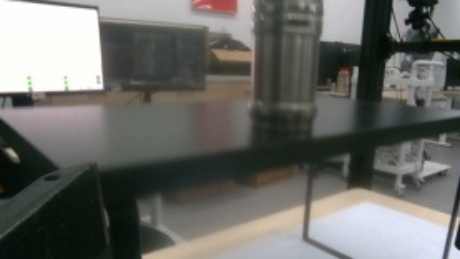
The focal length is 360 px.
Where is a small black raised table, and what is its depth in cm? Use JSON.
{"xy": [166, 136], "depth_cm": 19.7}
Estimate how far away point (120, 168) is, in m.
0.142
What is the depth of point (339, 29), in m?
3.878
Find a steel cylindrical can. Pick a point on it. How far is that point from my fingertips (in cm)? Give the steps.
Where the fingertips would meet: at (275, 187), depth ≈ 11.4 cm
Steel cylindrical can: at (286, 50), depth ≈ 20.1 cm
Ahead = object depth - fingertip depth = 20.1 - 11.4 = 8.7 cm
Right of the fingertips ≈ 1.4 cm
Down from the fingertips ≈ -7.0 cm
Total distance = √(ahead² + right² + down²) = √(8.7² + 1.4² + (-7.0)²) = 11.3 cm
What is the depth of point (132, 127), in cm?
22.5
